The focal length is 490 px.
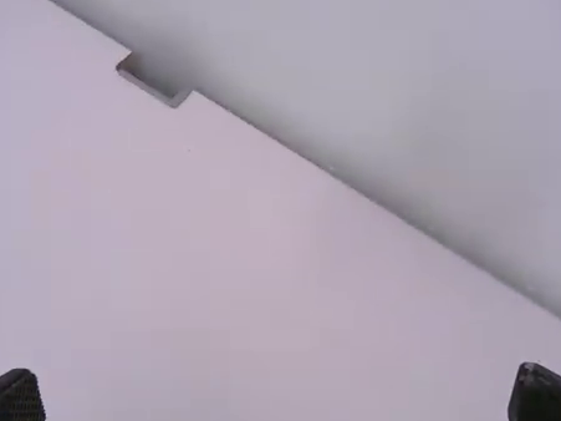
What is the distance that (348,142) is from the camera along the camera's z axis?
0.437 meters

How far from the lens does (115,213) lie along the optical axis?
359mm

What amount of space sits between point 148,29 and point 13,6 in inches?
4.61

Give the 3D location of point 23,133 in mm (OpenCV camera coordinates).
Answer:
(-195, -58, 365)

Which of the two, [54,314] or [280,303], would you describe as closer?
[54,314]

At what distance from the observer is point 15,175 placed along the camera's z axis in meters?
0.347

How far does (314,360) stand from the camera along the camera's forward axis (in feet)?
1.167

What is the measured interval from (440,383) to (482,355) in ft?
0.172

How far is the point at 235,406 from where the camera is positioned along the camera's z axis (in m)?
0.320

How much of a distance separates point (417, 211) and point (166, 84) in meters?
0.272

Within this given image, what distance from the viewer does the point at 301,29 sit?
37.9cm

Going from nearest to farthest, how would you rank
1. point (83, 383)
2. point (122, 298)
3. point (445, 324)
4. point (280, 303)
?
point (83, 383)
point (122, 298)
point (280, 303)
point (445, 324)

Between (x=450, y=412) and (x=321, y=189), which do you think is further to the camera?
(x=321, y=189)

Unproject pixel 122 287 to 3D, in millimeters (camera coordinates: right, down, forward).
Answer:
(-109, 53, 334)

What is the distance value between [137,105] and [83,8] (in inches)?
5.03

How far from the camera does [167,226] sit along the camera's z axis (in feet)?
1.209

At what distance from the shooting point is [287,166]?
0.439 metres
